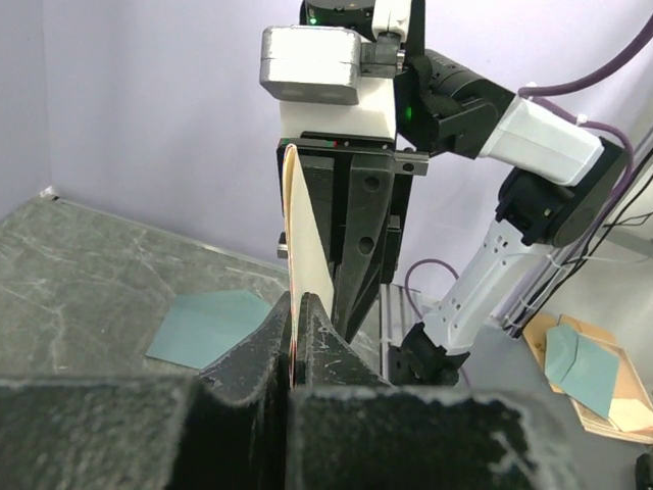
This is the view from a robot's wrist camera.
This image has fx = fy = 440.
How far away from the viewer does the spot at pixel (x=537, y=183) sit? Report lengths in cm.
Roughly 49.6 centimeters
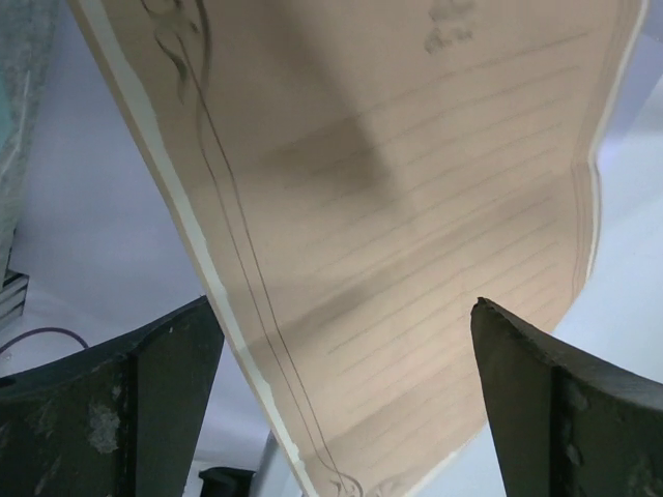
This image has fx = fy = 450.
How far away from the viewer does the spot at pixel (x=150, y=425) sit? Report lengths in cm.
Roughly 10.1 centimeters
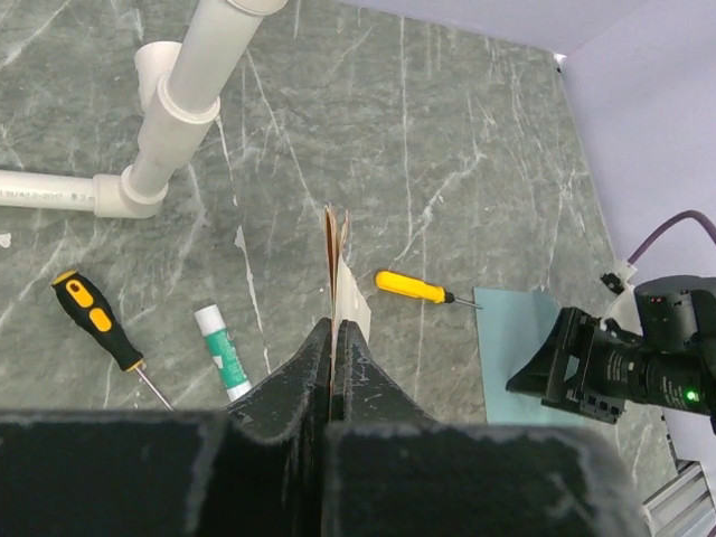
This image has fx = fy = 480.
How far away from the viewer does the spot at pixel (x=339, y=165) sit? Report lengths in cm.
Roughly 52.5 centimeters
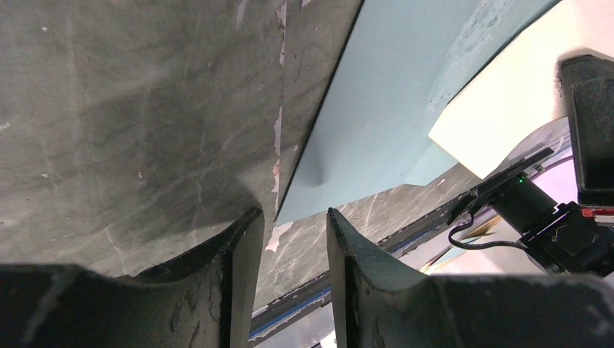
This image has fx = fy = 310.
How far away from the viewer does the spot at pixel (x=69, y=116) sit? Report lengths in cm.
Roughly 7.3 centimeters
